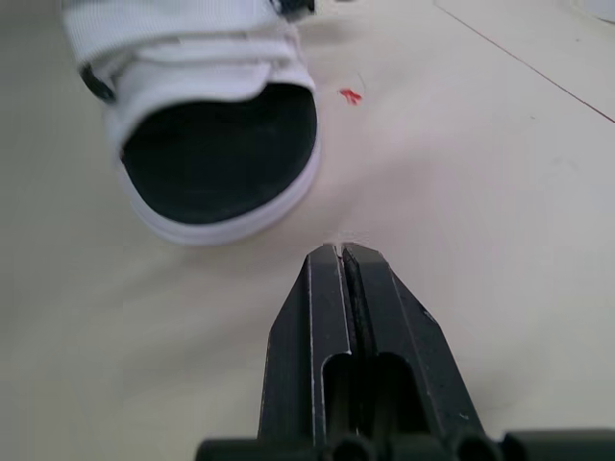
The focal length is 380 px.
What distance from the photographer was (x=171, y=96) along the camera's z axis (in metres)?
0.136

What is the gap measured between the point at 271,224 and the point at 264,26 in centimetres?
8.1

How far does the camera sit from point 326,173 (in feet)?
0.600

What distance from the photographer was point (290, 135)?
164 mm

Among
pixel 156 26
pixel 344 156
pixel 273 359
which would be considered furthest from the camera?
pixel 344 156

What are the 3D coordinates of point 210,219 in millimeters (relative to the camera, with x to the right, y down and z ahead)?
(-39, -4, 149)

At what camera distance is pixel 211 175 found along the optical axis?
0.151m

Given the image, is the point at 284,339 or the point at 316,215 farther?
the point at 316,215

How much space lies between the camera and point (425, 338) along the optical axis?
0.209 feet

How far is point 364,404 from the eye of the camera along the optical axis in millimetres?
62

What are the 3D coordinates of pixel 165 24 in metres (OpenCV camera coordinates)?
(-0.053, -0.076, 0.137)

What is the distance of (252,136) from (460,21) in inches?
8.29

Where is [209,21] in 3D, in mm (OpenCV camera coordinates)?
(-37, -79, 141)

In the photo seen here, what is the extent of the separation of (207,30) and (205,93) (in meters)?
0.024

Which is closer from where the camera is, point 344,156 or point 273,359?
point 273,359

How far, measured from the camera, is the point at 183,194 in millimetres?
147

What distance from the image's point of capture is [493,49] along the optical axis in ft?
0.836

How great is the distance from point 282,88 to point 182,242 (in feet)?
0.258

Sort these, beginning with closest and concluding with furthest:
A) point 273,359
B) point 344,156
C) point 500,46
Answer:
point 273,359 → point 344,156 → point 500,46

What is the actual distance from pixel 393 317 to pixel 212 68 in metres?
0.122

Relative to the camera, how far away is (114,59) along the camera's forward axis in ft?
0.449

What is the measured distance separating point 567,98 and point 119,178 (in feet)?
0.859

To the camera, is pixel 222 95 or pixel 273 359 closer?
pixel 273 359
